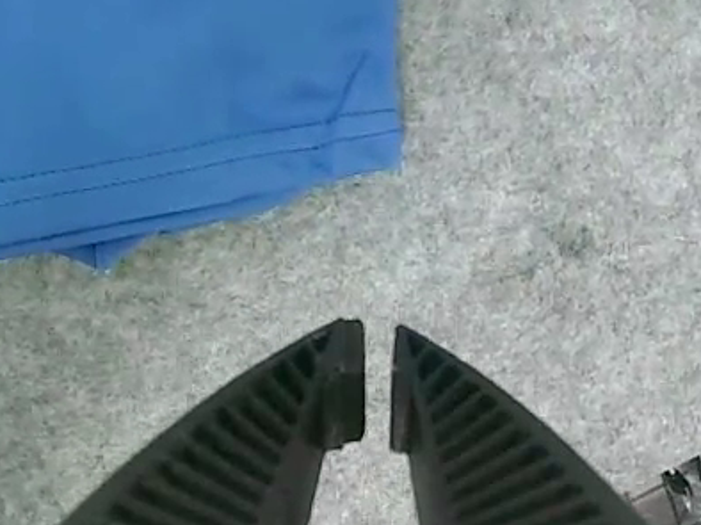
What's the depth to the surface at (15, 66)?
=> Around 21.9 cm
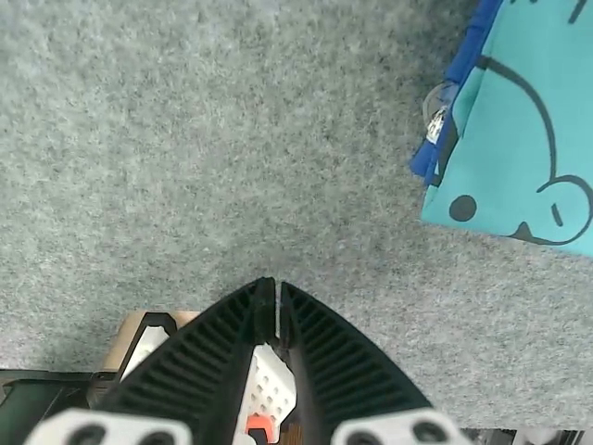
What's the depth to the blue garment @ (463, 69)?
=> Around 15.7 cm
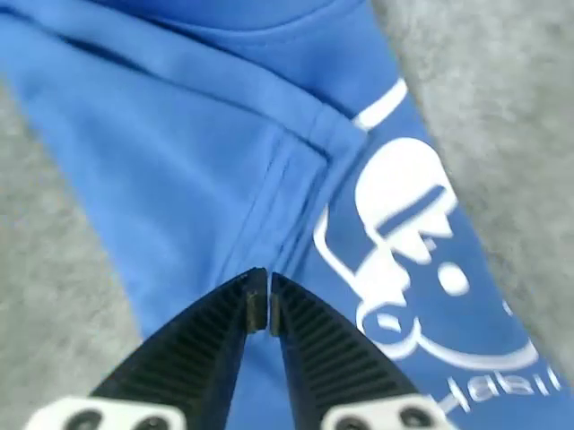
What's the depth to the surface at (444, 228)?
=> Around 15.5 cm
